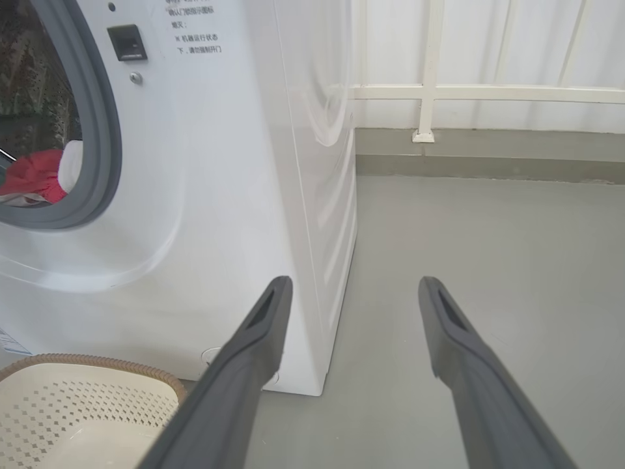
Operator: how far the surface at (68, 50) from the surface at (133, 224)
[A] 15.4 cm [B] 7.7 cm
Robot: A
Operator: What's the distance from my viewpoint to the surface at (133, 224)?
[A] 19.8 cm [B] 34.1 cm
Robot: B
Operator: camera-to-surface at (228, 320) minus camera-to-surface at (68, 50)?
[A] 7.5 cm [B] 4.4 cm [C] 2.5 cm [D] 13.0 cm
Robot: D
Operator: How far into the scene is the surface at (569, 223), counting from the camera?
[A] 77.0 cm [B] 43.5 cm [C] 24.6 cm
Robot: A
